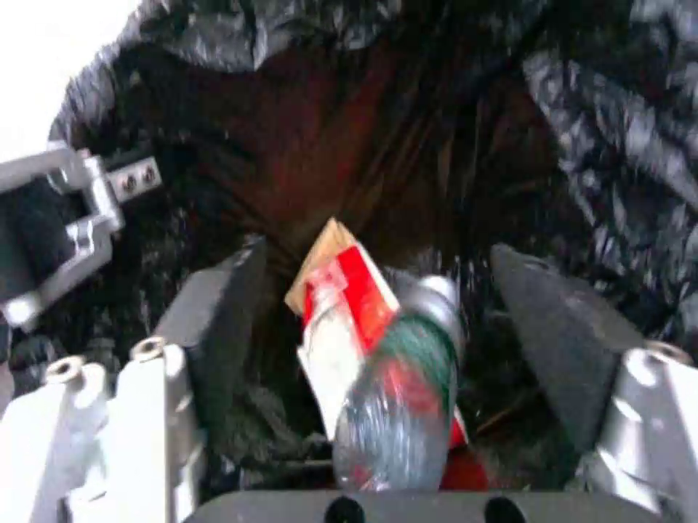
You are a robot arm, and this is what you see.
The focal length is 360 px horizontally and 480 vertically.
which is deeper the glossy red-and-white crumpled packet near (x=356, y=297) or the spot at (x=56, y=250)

the glossy red-and-white crumpled packet near (x=356, y=297)

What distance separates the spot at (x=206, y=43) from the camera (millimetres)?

189 millimetres

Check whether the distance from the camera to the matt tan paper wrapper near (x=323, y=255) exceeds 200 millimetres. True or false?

true

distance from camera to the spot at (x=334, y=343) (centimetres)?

28.4 centimetres

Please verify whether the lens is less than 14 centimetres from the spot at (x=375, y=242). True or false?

false

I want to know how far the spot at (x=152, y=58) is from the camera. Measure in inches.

7.1 inches

